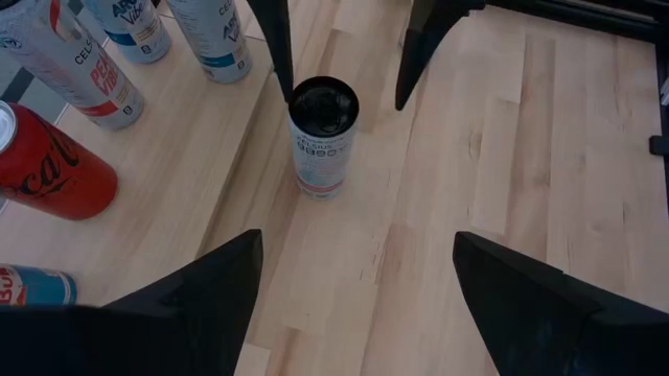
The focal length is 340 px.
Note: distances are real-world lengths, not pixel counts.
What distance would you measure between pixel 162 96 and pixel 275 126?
0.131m

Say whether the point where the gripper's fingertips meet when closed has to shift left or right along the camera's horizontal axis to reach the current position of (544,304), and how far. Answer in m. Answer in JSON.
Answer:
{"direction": "right", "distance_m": 0.034}

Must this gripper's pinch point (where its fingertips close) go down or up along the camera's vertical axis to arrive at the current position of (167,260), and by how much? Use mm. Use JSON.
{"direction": "down", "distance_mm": 47}

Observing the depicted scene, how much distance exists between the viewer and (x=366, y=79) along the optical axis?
17.93 inches

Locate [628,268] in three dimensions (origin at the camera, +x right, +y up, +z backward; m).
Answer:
(0.343, -0.091, -0.393)

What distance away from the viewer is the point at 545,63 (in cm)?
48.1

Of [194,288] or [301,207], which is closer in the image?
[194,288]

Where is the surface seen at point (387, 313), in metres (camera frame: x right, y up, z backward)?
(0.054, -0.131, -0.362)

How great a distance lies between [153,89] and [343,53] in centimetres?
24.5

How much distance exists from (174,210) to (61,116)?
0.564 ft

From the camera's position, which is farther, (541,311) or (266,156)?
(266,156)

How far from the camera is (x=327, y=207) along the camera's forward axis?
39.6 cm

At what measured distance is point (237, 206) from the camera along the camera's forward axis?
0.390 metres

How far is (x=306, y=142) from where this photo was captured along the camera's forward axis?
0.261 meters

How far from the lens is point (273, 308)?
0.357m

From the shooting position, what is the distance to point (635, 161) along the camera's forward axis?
0.439 m

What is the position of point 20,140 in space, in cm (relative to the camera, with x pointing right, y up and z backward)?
(-21.8, 3.5, -23.0)

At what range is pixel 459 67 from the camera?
1.542 feet

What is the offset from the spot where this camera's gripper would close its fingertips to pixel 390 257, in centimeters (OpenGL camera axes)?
(5.0, -5.5, -27.2)

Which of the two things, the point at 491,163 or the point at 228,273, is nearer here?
the point at 228,273

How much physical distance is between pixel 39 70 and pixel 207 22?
5.45 inches

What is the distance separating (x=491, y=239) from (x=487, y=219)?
24 mm

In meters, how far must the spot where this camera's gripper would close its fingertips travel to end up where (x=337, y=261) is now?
0.274

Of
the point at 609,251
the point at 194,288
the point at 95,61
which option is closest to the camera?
the point at 194,288

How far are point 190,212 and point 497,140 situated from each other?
37.8 centimetres

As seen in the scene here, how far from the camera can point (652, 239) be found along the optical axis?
406 mm

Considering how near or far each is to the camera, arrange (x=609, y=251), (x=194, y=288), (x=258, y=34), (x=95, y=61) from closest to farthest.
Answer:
(x=194, y=288) → (x=95, y=61) → (x=609, y=251) → (x=258, y=34)
